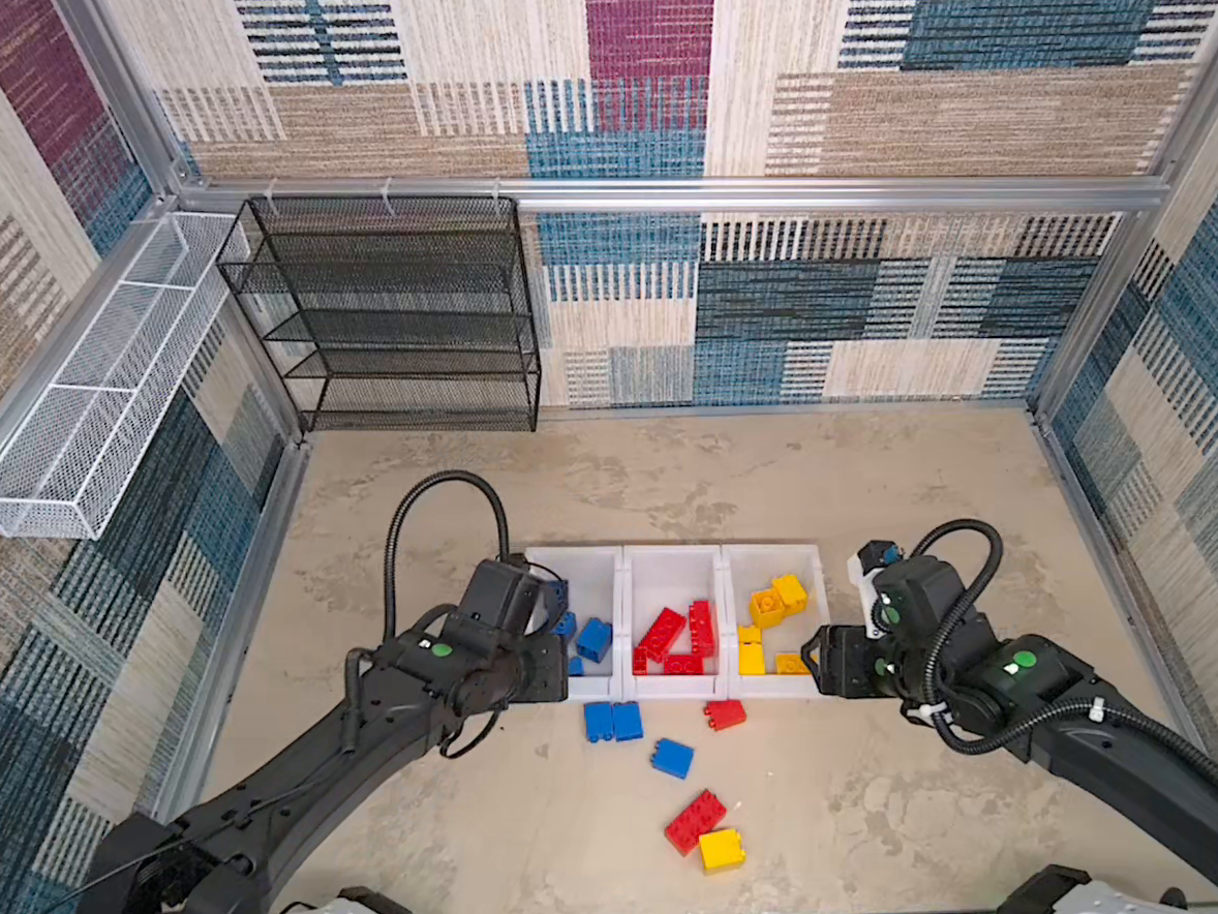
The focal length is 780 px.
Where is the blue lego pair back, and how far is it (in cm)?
(618, 722), 89.9 cm
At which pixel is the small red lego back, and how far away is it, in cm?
(722, 716), 90.7 cm
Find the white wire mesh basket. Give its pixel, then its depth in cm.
(66, 469), 71.3 cm
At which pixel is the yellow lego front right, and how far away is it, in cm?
(723, 848), 80.6 cm
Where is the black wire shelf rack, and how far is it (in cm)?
(377, 312), 111.5 cm
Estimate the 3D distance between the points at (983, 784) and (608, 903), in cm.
42.7
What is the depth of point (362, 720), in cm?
53.1
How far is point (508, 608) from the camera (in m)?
0.675
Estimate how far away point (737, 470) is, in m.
1.158
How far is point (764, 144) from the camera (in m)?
0.934
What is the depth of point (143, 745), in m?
0.885
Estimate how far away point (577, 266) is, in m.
1.070
